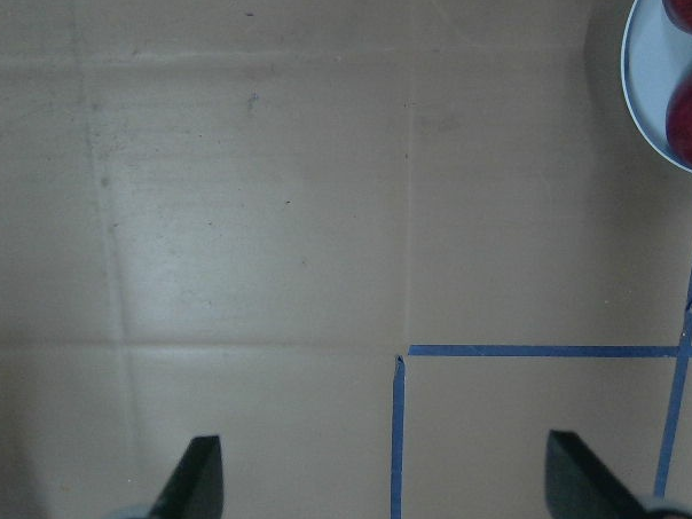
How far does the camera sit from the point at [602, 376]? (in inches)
18.1 in
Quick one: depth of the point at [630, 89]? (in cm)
38.6 cm
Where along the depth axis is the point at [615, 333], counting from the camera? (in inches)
17.7 in
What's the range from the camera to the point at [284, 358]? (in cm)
46.4 cm
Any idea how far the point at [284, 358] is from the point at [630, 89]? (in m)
0.342 m
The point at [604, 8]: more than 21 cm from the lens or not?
yes
